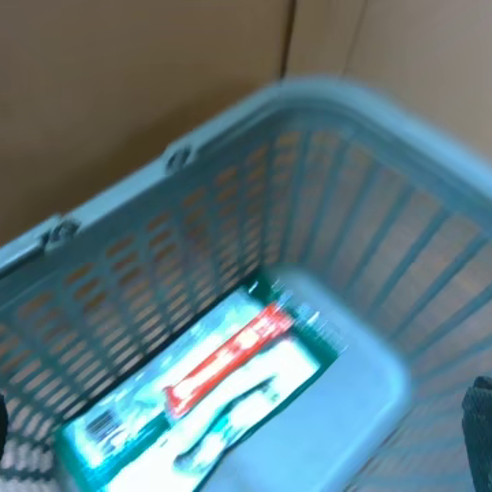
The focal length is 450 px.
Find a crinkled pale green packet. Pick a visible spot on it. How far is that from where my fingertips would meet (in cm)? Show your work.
Where the fingertips would meet: pixel (232, 404), depth: about 9.5 cm
Crinkled pale green packet: pixel (129, 448), depth: about 42.8 cm
Ahead = object depth - fingertip depth = 42.8 - 9.5 = 33.3 cm
Right of the fingertips: about -10.4 cm
Down from the fingertips: about 16.2 cm
Total distance = sqrt(ahead^2 + right^2 + down^2) = sqrt(33.3^2 + (-10.4)^2 + 16.2^2) = 38.5 cm
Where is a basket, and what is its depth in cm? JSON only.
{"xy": [313, 189], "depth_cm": 43.7}
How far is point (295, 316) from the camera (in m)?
0.513
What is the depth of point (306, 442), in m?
0.452
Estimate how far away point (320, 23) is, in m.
0.488
